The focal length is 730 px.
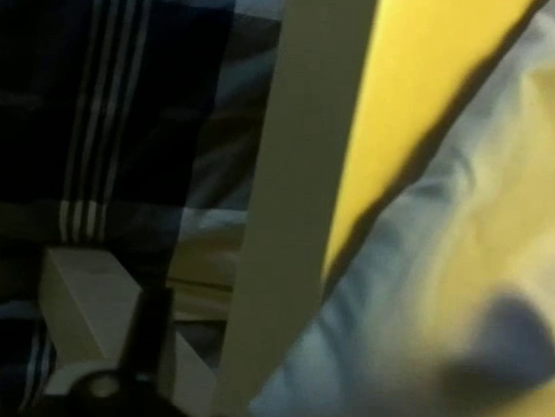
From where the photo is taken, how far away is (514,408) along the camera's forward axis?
18.2 cm

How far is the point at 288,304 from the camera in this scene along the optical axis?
182 mm

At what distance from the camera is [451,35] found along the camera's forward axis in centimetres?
17.0

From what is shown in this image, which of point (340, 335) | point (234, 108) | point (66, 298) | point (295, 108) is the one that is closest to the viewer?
point (340, 335)

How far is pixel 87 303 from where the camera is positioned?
1.397 ft

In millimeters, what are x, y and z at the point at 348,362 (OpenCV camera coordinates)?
(16, 34, 162)

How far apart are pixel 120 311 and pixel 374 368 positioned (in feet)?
0.937

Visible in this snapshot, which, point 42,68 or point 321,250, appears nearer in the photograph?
point 321,250

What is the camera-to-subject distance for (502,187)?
16.6cm

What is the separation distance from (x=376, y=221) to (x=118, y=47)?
369 millimetres

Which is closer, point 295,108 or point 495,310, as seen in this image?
point 495,310

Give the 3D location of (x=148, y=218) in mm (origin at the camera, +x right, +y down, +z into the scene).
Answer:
(-100, 8, 561)

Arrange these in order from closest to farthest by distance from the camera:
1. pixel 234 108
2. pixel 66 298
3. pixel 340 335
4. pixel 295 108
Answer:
pixel 340 335 → pixel 295 108 → pixel 66 298 → pixel 234 108

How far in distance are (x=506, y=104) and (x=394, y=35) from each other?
2.9 cm

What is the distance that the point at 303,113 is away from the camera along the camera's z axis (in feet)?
0.618

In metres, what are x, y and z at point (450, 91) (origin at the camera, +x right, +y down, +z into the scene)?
(0.040, -0.027, 0.173)

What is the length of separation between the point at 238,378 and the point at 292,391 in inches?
1.66

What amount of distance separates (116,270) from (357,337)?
383mm

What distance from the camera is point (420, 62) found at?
168mm

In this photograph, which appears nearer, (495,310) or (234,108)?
(495,310)

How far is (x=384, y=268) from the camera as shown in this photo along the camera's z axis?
0.527ft

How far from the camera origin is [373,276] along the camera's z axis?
161 mm

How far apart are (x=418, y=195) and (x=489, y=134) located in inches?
0.80
